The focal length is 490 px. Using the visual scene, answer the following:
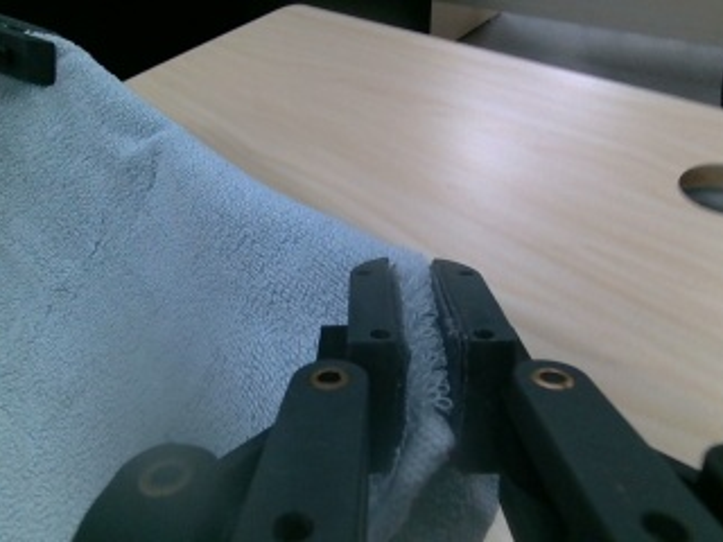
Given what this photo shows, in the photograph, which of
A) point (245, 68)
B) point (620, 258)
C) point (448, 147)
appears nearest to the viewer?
point (620, 258)

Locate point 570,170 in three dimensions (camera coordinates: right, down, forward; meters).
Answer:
(0.139, -0.067, 0.325)

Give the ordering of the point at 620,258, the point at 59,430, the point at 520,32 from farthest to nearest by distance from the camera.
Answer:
1. the point at 520,32
2. the point at 620,258
3. the point at 59,430

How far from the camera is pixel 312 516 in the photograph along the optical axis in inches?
1.82

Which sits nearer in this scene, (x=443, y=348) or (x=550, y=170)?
(x=443, y=348)

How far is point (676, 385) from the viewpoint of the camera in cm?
21.5

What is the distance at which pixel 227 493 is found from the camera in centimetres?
5.4

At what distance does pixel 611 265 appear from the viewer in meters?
0.266

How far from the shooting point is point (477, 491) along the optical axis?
0.085 m

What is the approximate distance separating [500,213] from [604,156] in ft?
0.294

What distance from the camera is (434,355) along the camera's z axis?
90mm

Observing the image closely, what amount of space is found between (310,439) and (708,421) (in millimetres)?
215

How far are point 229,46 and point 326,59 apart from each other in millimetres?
147

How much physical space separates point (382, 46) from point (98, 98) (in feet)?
1.063

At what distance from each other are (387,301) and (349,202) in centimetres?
25.7

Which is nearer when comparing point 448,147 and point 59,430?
point 59,430

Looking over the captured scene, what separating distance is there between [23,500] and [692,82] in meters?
1.741

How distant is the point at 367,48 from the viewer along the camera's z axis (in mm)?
507

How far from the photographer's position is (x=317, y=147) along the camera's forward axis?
0.393 metres

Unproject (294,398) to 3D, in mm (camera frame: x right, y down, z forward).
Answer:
(-9, 17, 64)

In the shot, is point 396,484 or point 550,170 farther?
point 550,170

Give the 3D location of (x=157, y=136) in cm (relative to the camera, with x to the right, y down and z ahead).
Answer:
(-10.0, -6.6, 24.0)

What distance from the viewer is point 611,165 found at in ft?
1.056
